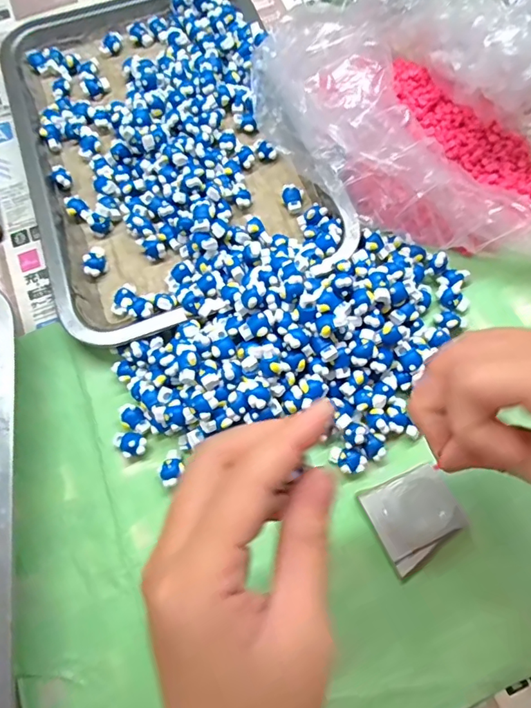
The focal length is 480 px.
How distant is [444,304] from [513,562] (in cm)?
16.4

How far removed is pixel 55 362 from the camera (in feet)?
1.07

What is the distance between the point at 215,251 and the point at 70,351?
0.392 ft

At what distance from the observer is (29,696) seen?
26.2 cm

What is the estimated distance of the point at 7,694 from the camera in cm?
22.9

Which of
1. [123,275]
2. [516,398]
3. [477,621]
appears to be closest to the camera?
[516,398]

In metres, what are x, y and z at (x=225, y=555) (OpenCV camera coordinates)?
(-0.012, 0.063, 0.149)

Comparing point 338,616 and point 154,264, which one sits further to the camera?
point 154,264

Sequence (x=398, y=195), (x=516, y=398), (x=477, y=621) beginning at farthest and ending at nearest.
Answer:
(x=398, y=195) > (x=477, y=621) > (x=516, y=398)

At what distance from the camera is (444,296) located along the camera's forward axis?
1.045 feet

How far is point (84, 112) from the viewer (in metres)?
0.39

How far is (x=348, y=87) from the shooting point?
0.29 metres

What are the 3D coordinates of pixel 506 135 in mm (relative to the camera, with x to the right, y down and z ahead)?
(176, -159, 346)

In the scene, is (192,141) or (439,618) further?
(192,141)

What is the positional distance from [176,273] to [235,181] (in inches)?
3.45

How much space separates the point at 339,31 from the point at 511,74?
109 mm

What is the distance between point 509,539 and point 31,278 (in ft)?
1.18

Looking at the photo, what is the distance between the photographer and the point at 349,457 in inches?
11.11

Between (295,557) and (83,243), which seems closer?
(295,557)

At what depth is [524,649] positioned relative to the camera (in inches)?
9.84

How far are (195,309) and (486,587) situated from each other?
0.779 feet

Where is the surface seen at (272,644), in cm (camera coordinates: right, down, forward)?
(0.2, 9.2, 14.9)

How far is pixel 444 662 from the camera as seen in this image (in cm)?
24.9
